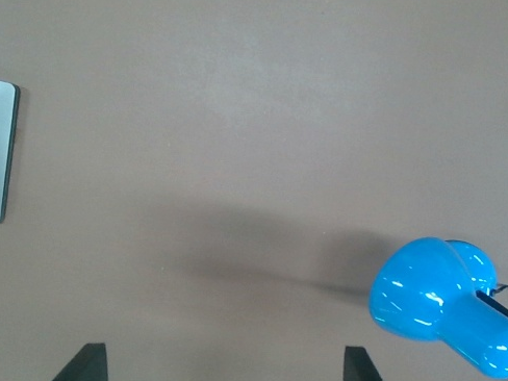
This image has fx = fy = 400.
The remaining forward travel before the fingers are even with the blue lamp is 214 millimeters.
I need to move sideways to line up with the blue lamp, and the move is 180 millimeters to the right.
